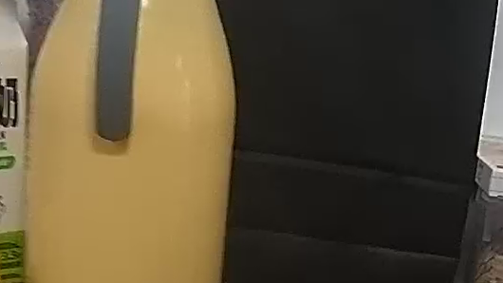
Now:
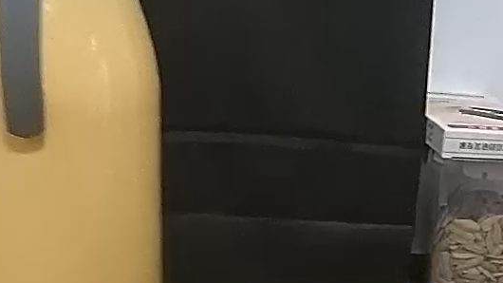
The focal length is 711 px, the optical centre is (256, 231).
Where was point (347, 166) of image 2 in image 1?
[401, 198]
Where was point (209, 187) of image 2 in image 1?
[271, 206]
